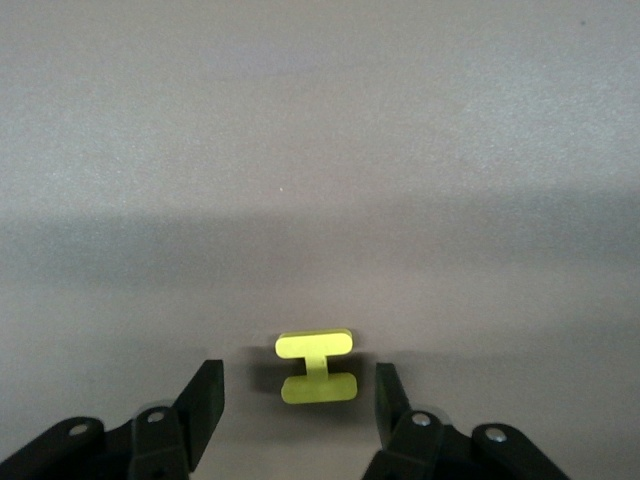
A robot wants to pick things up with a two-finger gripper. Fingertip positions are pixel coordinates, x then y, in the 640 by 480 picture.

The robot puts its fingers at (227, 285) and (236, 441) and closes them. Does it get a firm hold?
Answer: No

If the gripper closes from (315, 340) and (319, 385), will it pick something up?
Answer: No

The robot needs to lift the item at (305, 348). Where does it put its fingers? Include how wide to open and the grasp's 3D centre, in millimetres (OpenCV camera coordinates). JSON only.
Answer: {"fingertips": [[256, 368], [379, 357]], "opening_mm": 53, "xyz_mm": [-2, 51, 166]}

